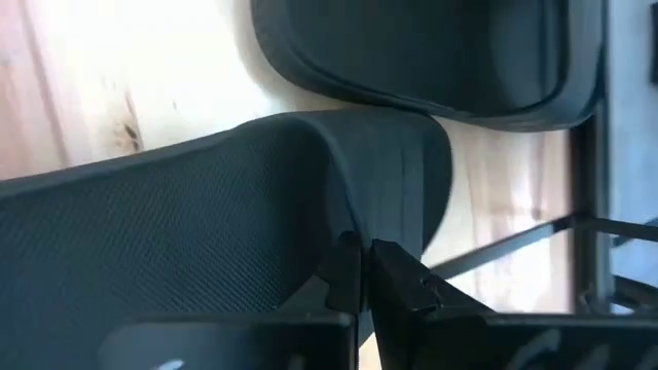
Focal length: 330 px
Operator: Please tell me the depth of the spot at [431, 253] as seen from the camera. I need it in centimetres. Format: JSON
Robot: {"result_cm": 21.5}
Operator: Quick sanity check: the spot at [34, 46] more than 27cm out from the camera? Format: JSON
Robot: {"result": false}
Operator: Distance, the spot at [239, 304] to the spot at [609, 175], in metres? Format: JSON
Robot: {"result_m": 0.294}
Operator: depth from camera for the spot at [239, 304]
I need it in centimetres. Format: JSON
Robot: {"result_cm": 14.0}
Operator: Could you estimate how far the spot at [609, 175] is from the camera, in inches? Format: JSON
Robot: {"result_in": 10.4}
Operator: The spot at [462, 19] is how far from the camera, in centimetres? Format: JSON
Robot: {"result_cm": 18.3}
